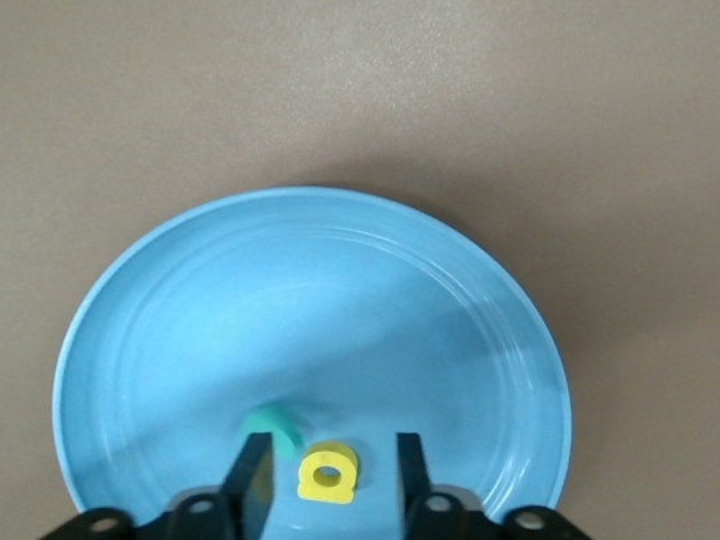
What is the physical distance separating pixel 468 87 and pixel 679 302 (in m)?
0.121

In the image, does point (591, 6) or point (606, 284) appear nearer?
point (591, 6)

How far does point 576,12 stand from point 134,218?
18.1cm

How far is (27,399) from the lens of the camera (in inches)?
8.86

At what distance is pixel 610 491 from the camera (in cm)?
22.8

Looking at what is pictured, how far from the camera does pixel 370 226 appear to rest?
187 millimetres

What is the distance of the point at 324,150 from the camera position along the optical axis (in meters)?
0.194

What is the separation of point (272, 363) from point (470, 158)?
0.113 metres

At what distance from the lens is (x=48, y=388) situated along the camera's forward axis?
224mm

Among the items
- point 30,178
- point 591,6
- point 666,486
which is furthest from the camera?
point 666,486

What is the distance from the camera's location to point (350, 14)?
0.182 metres

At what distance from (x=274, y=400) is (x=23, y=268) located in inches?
4.54

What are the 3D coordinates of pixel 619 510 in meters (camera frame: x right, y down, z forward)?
(0.117, 0.108, 0.231)

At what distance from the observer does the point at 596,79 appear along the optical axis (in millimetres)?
185

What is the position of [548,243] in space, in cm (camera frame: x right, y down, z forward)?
(7.4, -1.0, 20.1)

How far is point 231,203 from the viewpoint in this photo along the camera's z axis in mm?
175

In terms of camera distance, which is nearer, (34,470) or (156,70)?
(156,70)

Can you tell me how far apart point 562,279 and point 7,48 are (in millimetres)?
227

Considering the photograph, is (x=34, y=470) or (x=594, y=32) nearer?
(x=594, y=32)

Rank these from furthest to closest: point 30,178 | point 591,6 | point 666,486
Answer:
point 666,486, point 30,178, point 591,6

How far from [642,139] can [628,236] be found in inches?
1.46

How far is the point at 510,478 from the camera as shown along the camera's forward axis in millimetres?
211

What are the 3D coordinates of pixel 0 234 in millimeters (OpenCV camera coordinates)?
(-144, -14, 206)
